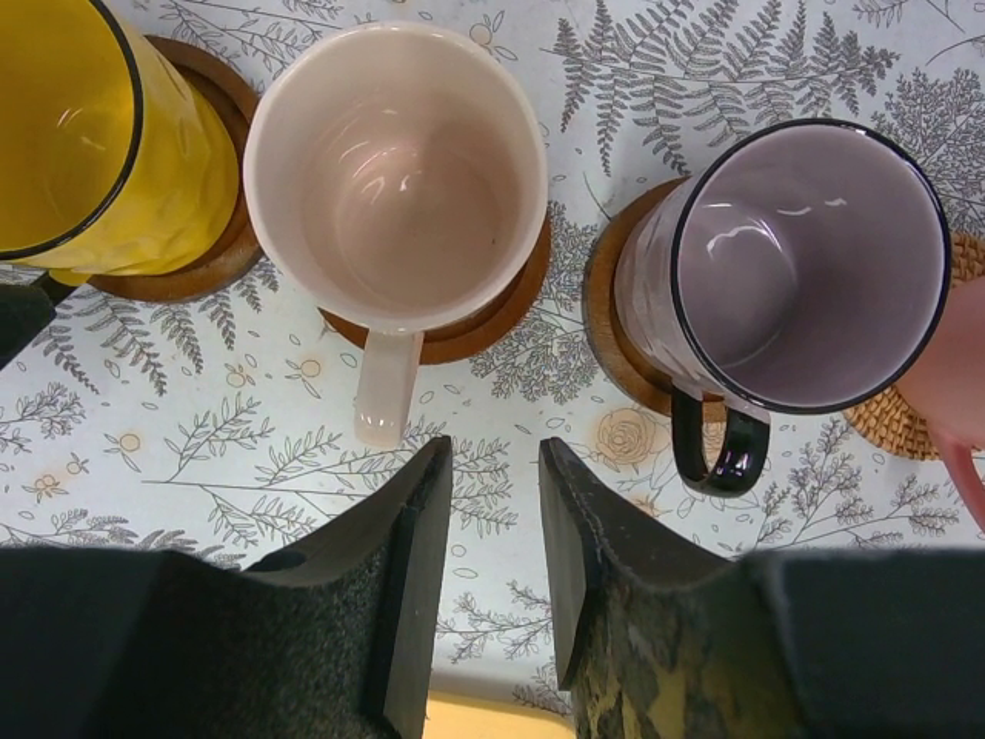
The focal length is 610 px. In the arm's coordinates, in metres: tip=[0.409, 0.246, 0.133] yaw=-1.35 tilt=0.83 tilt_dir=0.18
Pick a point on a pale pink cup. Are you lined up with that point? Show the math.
Pale pink cup: pixel (942, 385)
Going straight down, the gripper lands at: (487, 405)
Offset right in the image ≈ 0.182 m
Offset up in the image ≈ 0.010 m
Image right, in the arm's axes = (cos(yaw), sin(yaw)) = (cos(-1.35), sin(-1.35)) = (0.219, -0.976)
Image up, in the arm's axes = (-sin(yaw), cos(yaw)) = (0.976, 0.219)
Move = offset right · image right + offset up · image up = 0.182 · (0.219, -0.976) + 0.010 · (0.976, 0.219) = (0.050, -0.175) m
New position = tip + move = (0.409, 0.246) + (0.050, -0.175) = (0.459, 0.071) m
Length of the move = √(0.050² + (-0.175)²) = 0.182 m
Lined up (within 0.02 m)? 0.182 ≥ 0.02, so no
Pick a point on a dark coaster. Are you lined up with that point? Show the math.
Dark coaster: pixel (627, 368)
Going straight down, the gripper lands at: (487, 405)
Offset right in the image ≈ 0.061 m
Offset up in the image ≈ 0.017 m
Image right, in the arm's axes = (cos(yaw), sin(yaw)) = (cos(-1.35), sin(-1.35)) = (0.219, -0.976)
Image up, in the arm's axes = (-sin(yaw), cos(yaw)) = (0.976, 0.219)
Move = offset right · image right + offset up · image up = 0.061 · (0.219, -0.976) + 0.017 · (0.976, 0.219) = (0.030, -0.056) m
New position = tip + move = (0.409, 0.246) + (0.030, -0.056) = (0.439, 0.190) m
Length of the move = √(0.030² + (-0.056)²) = 0.064 m
Lined up (within 0.02 m)? 0.064 ≥ 0.02, so no
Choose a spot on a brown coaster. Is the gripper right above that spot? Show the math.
Brown coaster: pixel (234, 254)
Going straight down, the gripper lands at: (487, 405)
Offset right in the image ≈ -0.107 m
Offset up in the image ≈ 0.065 m
Image right, in the arm's axes = (cos(yaw), sin(yaw)) = (cos(-1.35), sin(-1.35)) = (0.219, -0.976)
Image up, in the arm's axes = (-sin(yaw), cos(yaw)) = (0.976, 0.219)
Move = offset right · image right + offset up · image up = -0.107 · (0.219, -0.976) + 0.065 · (0.976, 0.219) = (0.040, 0.119) m
New position = tip + move = (0.409, 0.246) + (0.040, 0.119) = (0.449, 0.365) m
Length of the move = √(0.040² + 0.119²) = 0.126 m
Lined up (within 0.02 m)? 0.126 ≥ 0.02, so no
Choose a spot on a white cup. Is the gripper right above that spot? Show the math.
White cup: pixel (394, 165)
Going straight down, the gripper lands at: (487, 405)
Offset right in the image ≈ -0.039 m
Offset up in the image ≈ 0.102 m
Image right, in the arm's axes = (cos(yaw), sin(yaw)) = (cos(-1.35), sin(-1.35)) = (0.219, -0.976)
Image up, in the arm's axes = (-sin(yaw), cos(yaw)) = (0.976, 0.219)
Move = offset right · image right + offset up · image up = -0.039 · (0.219, -0.976) + 0.102 · (0.976, 0.219) = (0.091, 0.060) m
New position = tip + move = (0.409, 0.246) + (0.091, 0.060) = (0.500, 0.306) m
Length of the move = √(0.091² + 0.060²) = 0.109 m
Lined up (within 0.02 m)? 0.109 ≥ 0.02, so no
